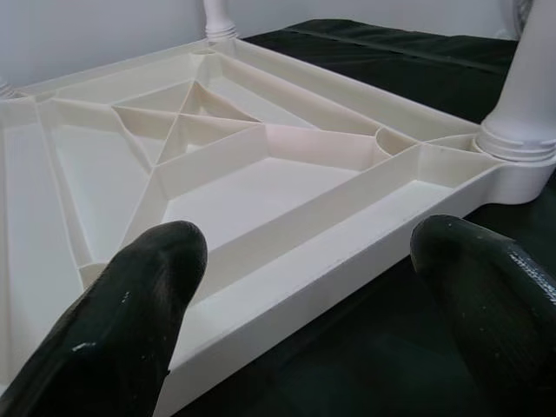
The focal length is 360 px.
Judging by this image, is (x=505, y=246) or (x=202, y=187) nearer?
(x=505, y=246)

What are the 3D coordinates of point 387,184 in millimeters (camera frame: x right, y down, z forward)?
(67, -15, 223)

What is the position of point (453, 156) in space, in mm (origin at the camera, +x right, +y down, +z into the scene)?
(108, -33, 224)

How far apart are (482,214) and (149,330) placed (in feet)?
0.707

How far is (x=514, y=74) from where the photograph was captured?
0.666 feet

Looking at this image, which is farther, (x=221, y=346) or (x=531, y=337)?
(x=221, y=346)

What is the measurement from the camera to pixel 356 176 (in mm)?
205

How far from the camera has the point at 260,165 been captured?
0.894 feet

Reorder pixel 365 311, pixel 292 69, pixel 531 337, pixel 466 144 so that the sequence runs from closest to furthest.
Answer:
pixel 531 337
pixel 365 311
pixel 466 144
pixel 292 69

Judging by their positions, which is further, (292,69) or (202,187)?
(292,69)

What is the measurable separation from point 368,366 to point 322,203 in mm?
84

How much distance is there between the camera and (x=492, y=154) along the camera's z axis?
0.220 metres

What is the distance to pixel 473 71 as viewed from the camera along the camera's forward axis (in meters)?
0.412

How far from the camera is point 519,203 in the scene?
223 millimetres

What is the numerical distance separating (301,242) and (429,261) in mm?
111

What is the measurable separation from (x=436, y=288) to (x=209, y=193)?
0.185m

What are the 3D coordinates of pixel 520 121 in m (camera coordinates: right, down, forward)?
(0.140, -0.051, 0.207)

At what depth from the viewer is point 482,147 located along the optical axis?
0.737ft

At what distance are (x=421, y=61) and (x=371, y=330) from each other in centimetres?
40.8

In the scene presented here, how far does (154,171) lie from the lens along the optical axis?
0.229 metres

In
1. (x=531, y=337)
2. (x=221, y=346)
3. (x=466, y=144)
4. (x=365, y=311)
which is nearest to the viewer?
(x=531, y=337)

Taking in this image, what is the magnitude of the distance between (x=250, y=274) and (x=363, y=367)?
0.070 m

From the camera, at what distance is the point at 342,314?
0.583ft
